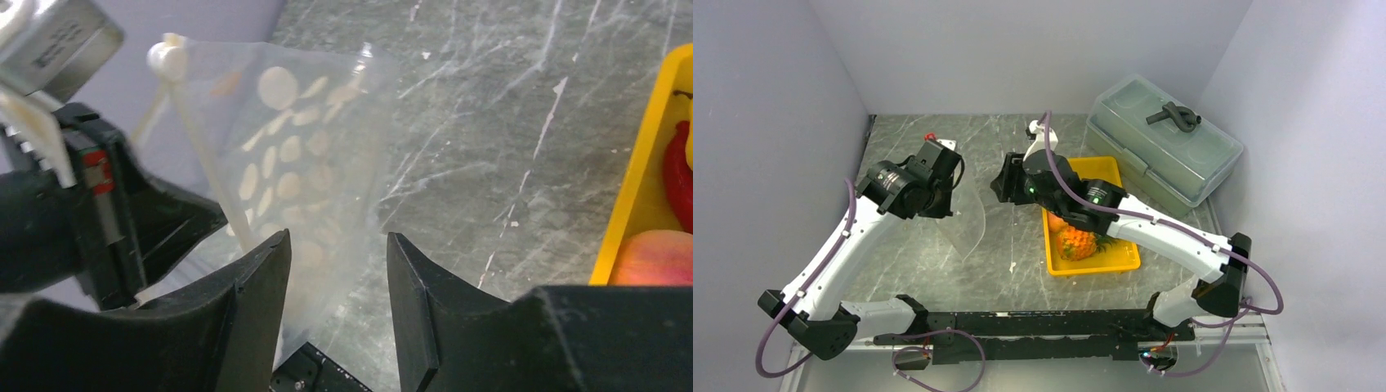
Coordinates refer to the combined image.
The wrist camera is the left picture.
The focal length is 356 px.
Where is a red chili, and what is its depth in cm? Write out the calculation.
Location: (677, 172)
Edge pixels: (678, 124), (678, 218)
Span in pixels = 218 - 124 = 94 px
Actual span ≈ 9.0 cm
Distance from the camera = focal length · actual span / span in pixels = 356 · 9.0 / 94 = 34.1 cm
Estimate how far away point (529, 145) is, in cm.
40.3
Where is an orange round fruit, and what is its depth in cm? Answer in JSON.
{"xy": [654, 257], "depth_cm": 27.6}
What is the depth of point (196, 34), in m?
0.578
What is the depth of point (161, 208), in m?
0.206
